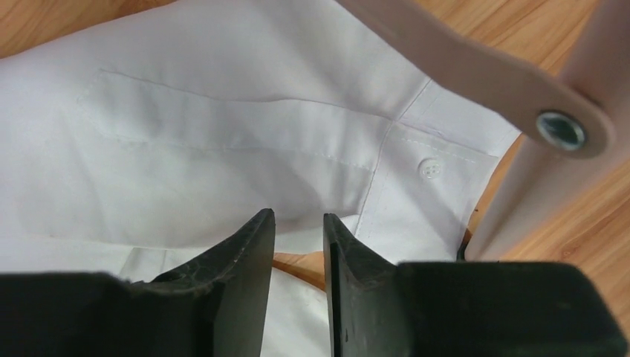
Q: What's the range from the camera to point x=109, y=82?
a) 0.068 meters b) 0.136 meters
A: b)
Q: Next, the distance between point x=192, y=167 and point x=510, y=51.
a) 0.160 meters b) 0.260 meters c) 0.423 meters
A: a)
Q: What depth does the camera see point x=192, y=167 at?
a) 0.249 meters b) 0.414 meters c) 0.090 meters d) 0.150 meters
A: d)
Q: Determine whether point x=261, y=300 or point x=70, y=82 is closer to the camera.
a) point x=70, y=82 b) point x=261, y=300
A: b)
